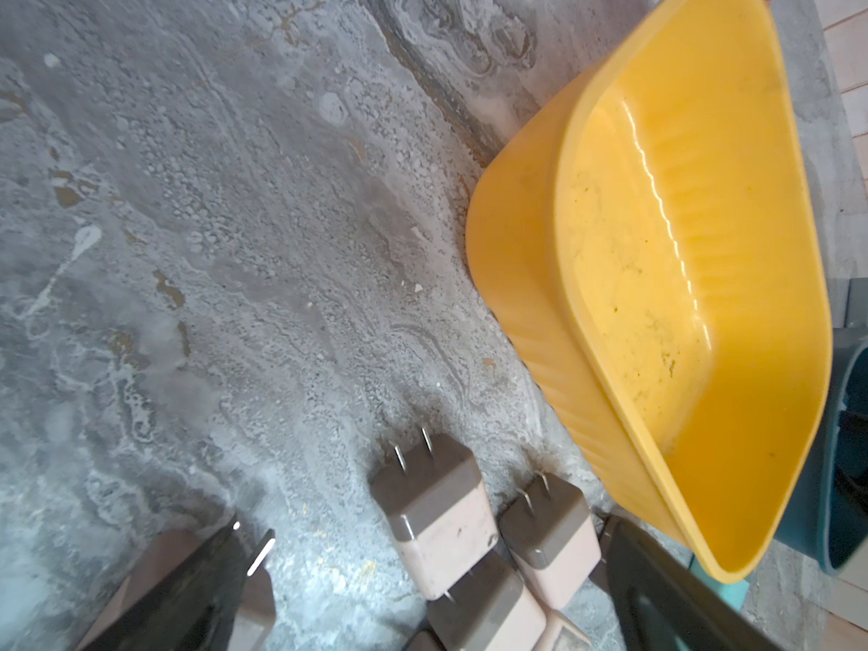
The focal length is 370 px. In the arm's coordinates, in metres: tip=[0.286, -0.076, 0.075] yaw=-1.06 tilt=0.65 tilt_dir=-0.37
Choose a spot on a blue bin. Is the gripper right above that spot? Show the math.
Blue bin: pixel (826, 528)
Going straight down, the gripper lands at: (346, 453)
Gap right in the picture: about 0.305 m
Gap up in the picture: about -0.087 m
Picture right, in the arm's axes = (cos(yaw), sin(yaw)) = (cos(-1.06), sin(-1.06)) = (0.489, -0.872)
Picture up, in the arm's axes = (-sin(yaw), cos(yaw)) = (0.872, 0.489)
Move = gap right * picture right + gap up * picture up = 0.305 * (0.489, -0.872) + (-0.087) * (0.872, 0.489) = (0.073, -0.309) m
New position = tip + move = (0.286, -0.076) + (0.073, -0.309) = (0.359, -0.385) m
Distance to move = sqrt(0.073^2 + (-0.309)^2) = 0.318 m
Lined up (within 0.02 m)? 0.318 >= 0.02, so no
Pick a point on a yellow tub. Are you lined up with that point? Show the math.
Yellow tub: pixel (645, 253)
Going straight down, the gripper lands at: (346, 453)
Gap right in the picture: about 0.186 m
Gap up in the picture: about 0.083 m
Picture right, in the arm's axes = (cos(yaw), sin(yaw)) = (cos(-1.06), sin(-1.06)) = (0.489, -0.872)
Picture up, in the arm's axes = (-sin(yaw), cos(yaw)) = (0.872, 0.489)
Move = gap right * picture right + gap up * picture up = 0.186 * (0.489, -0.872) + 0.083 * (0.872, 0.489) = (0.163, -0.122) m
New position = tip + move = (0.286, -0.076) + (0.163, -0.122) = (0.449, -0.198) m
Distance to move = sqrt(0.163^2 + (-0.122)^2) = 0.204 m
Lined up (within 0.02 m)? 0.204 >= 0.02, so no
